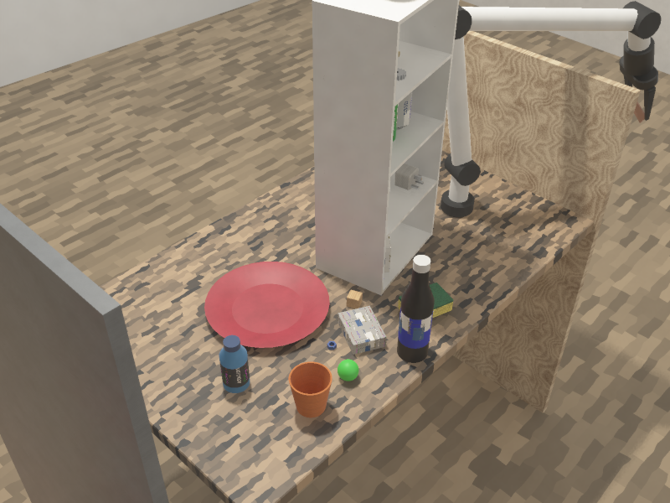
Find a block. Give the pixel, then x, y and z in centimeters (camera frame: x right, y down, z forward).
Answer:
[354, 299], at (4.0, 9.8, 151.9)

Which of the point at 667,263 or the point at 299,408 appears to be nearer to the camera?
the point at 299,408

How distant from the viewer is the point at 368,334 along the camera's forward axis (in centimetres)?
144.1

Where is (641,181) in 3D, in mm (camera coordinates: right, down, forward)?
(1297, -295, 3154)

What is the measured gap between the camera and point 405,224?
1.74 m

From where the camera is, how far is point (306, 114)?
11.722 feet

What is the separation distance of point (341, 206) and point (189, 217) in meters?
1.57

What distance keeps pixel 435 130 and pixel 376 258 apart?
284 millimetres

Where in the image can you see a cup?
(310,383)

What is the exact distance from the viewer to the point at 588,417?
220.5cm

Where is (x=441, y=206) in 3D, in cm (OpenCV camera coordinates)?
(25.6, -10.7, 178.7)

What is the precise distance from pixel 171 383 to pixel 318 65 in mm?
637

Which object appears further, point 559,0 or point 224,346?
point 559,0

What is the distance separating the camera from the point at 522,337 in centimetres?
212.5

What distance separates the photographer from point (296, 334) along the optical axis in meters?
1.46

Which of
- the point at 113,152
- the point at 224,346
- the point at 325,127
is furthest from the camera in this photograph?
the point at 113,152

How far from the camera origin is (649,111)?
1783 mm

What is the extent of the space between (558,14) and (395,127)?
42.1 centimetres

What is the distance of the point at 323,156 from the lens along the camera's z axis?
56.48 inches
